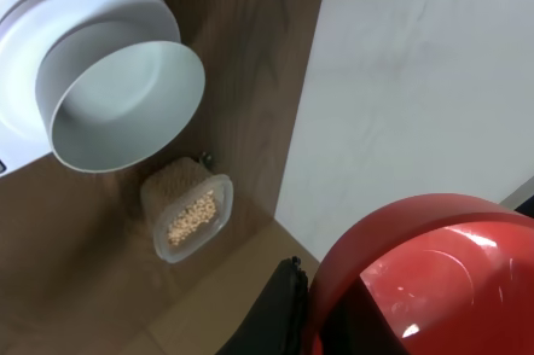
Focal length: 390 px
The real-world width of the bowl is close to 113 mm.
